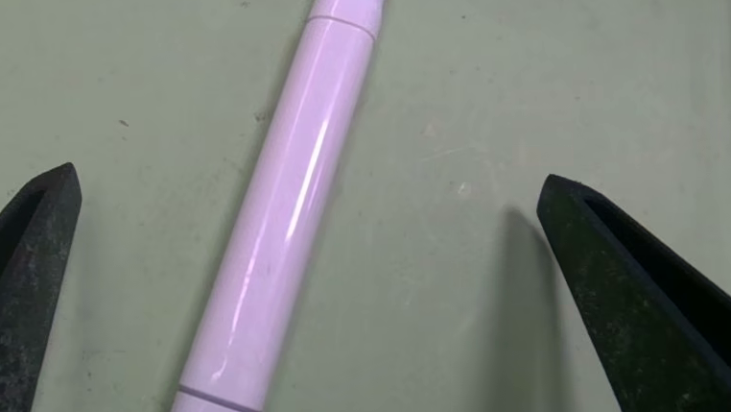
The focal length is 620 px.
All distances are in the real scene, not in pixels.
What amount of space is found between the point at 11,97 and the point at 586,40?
0.445ft

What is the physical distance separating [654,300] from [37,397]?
0.355 ft

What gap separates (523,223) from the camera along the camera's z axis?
140mm

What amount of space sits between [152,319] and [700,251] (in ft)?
0.384

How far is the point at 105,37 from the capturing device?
138 millimetres

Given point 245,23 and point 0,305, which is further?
point 245,23

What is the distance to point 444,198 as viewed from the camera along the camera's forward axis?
0.456 ft

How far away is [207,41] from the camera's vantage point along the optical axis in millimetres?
142

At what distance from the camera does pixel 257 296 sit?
0.112 metres

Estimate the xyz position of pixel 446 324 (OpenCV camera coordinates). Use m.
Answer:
(0.016, 0.024, 0.130)

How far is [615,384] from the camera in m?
0.104

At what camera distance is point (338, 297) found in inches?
5.06

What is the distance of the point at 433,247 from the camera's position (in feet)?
0.443

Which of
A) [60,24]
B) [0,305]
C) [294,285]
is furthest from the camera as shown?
[60,24]

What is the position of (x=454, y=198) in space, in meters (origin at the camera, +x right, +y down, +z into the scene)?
(0.019, -0.002, 0.139)

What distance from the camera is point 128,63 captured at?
137mm

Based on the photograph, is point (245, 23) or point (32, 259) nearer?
point (32, 259)

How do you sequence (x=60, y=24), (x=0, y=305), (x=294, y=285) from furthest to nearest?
(x=60, y=24)
(x=294, y=285)
(x=0, y=305)

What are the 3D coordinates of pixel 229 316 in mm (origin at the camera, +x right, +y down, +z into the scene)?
(-25, 20, 110)

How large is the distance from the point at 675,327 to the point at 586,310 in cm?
2.4

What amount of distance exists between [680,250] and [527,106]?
0.146ft

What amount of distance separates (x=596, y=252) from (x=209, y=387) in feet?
0.225
